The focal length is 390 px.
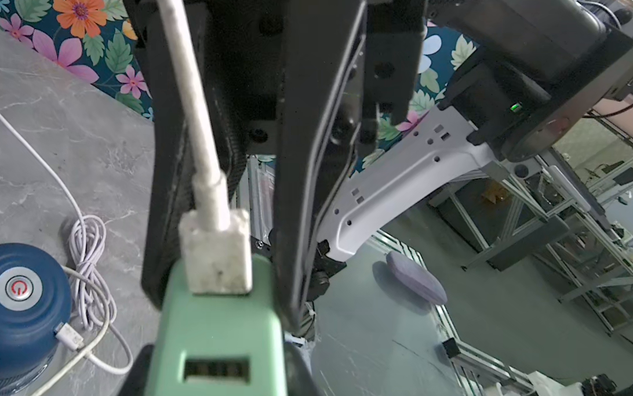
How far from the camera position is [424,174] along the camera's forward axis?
42.8 cm

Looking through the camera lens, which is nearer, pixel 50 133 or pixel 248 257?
pixel 248 257

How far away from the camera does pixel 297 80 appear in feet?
0.320

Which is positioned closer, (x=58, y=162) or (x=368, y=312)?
(x=58, y=162)

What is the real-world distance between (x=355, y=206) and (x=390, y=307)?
449mm

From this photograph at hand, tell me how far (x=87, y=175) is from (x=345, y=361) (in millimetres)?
454

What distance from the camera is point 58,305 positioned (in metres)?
0.253

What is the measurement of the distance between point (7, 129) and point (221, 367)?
0.510 metres

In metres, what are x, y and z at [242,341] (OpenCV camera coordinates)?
(-0.015, 0.025, 0.076)

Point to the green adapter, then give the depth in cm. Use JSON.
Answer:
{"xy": [218, 388], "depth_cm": 6.8}

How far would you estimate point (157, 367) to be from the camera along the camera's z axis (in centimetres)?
6.8

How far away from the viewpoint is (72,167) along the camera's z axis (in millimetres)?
453

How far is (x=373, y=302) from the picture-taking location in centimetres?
81.0

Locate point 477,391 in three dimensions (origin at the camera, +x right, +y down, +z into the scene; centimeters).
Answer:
(28.6, 33.4, 88.5)

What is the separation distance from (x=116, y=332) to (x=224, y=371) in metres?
0.378

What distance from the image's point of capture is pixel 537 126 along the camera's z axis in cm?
38.1

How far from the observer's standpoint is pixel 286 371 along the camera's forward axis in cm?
7.7

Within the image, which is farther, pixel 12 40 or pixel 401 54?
pixel 12 40
